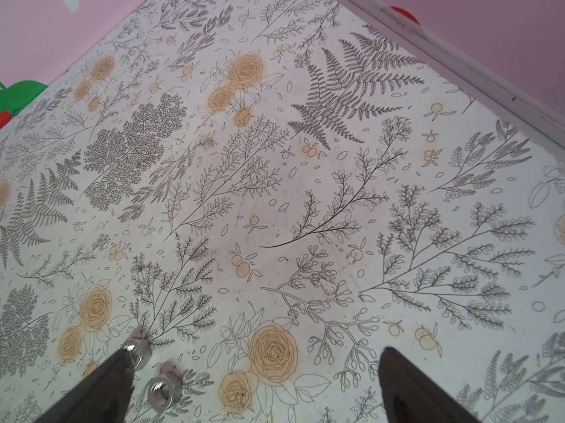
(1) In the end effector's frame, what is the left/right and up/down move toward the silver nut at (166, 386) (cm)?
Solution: 7.6 cm to the left and 12.3 cm down.
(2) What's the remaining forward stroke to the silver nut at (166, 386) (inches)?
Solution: About 2.7 in.
